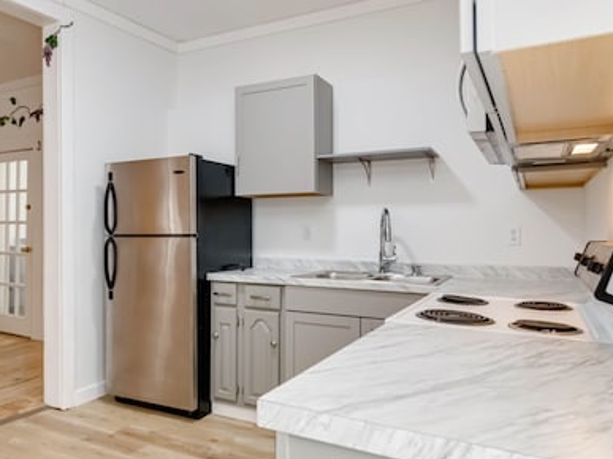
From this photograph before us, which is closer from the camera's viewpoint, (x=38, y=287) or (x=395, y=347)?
(x=395, y=347)

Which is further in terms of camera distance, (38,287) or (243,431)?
(38,287)

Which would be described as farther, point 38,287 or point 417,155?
point 38,287

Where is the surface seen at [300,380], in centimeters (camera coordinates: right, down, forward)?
(-1, 27, 89)

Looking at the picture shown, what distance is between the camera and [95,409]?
305 centimetres

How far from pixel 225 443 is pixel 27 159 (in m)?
3.99

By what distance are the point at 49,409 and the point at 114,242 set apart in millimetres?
1120

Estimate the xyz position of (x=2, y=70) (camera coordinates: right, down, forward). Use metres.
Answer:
(-2.89, -1.50, 4.70)

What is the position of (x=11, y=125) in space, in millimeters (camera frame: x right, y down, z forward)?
(-3118, -1092, 5201)

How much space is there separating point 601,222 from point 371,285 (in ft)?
3.48

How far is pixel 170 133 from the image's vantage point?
400cm

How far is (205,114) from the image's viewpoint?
390 cm

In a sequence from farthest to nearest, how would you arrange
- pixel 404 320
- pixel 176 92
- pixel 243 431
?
pixel 176 92 → pixel 243 431 → pixel 404 320

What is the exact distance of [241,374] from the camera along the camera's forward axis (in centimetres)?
303

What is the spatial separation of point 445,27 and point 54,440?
3245 mm

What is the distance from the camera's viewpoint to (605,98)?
1.13 metres

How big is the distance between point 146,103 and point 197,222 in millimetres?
1265

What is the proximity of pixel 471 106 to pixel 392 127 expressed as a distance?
1906 mm

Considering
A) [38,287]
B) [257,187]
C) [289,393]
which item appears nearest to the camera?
[289,393]

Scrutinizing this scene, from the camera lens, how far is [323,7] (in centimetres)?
345

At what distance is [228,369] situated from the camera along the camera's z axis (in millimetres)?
3066

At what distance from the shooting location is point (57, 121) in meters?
3.08

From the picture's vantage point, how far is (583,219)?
9.39ft
